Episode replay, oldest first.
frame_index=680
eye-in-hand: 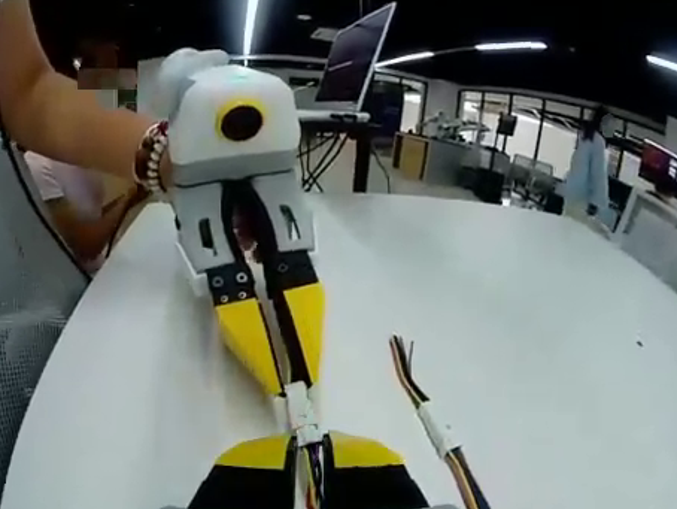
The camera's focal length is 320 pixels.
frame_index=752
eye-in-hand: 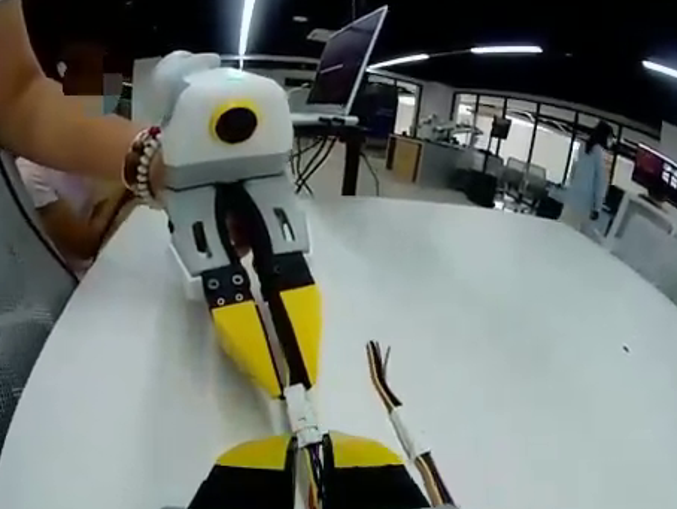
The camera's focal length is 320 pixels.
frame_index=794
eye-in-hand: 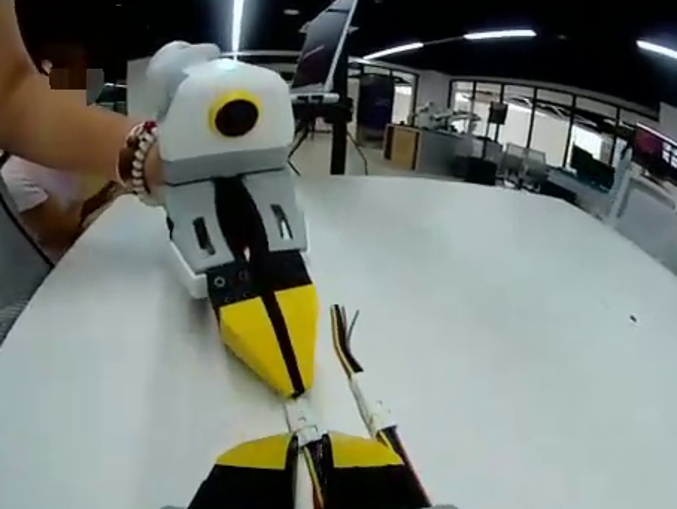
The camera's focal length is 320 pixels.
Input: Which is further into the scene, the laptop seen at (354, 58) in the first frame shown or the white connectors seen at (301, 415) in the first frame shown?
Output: The laptop.
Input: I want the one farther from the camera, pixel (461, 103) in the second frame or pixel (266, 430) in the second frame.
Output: Pixel (461, 103) in the second frame.
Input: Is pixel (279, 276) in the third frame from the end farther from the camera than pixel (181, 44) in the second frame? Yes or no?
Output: No.
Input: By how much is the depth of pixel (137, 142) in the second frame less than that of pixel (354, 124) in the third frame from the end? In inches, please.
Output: 13.1 in.
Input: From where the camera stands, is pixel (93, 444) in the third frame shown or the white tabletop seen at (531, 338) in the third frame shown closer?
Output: Pixel (93, 444) in the third frame shown.
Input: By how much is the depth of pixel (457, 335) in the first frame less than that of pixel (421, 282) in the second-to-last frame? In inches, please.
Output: 3.6 in.
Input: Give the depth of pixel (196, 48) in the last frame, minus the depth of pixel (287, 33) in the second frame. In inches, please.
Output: -179.3 in.
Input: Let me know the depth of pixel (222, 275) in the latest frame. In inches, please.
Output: Roughly 5.7 in.
